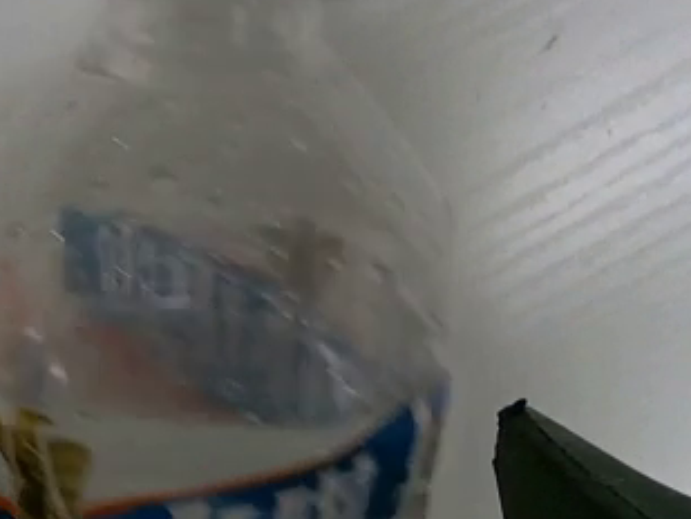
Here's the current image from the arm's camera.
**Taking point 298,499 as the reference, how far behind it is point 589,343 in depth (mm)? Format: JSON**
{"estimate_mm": 66}

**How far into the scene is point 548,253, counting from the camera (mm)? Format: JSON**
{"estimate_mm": 159}

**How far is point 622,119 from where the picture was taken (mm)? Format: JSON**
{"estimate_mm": 150}

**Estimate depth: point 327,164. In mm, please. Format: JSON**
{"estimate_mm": 142}

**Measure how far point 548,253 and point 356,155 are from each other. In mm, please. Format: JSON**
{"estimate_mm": 40}

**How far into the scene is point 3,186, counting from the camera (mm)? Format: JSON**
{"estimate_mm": 144}

